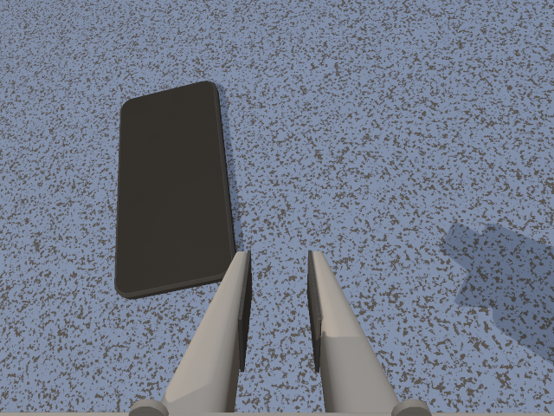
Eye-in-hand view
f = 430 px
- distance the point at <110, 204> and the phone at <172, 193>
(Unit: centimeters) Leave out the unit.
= 4.7
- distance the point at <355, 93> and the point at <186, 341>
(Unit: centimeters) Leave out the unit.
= 18.8
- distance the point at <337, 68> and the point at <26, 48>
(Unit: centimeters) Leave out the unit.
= 27.2
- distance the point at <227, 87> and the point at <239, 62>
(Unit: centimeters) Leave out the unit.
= 2.4
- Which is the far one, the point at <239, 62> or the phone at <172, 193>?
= point at <239, 62>
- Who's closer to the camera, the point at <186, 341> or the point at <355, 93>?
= point at <186, 341>
